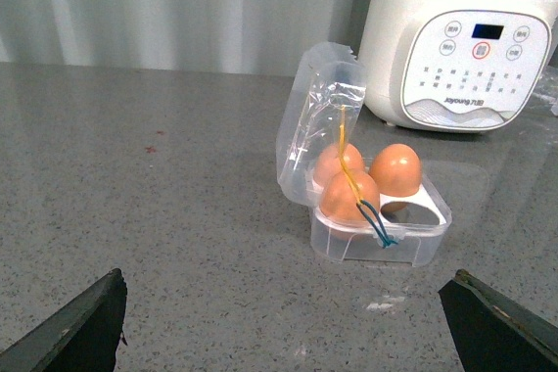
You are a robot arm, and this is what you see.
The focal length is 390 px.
In which lateral direction, left or right, does the white machine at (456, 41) sit relative to the gripper?
A. right B. left
A. right
Robot self-check: advance 90 centimetres in gripper direction; still short of the white machine?
A. No B. Yes
A. No
In this picture, the egg at (395, 170) is left of the gripper or right?
A. left B. right
B. right
Compute the distance along the gripper's forward axis from the finger tips to the egg at (395, 170).
A. 37 centimetres B. 19 centimetres
B. 19 centimetres
